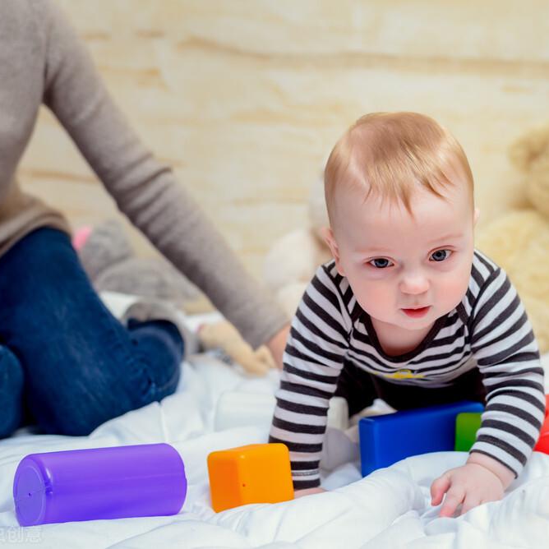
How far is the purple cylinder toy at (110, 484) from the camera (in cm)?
69.4
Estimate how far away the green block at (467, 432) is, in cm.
85.5
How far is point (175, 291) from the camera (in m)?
1.49
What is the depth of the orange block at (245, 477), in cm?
74.6
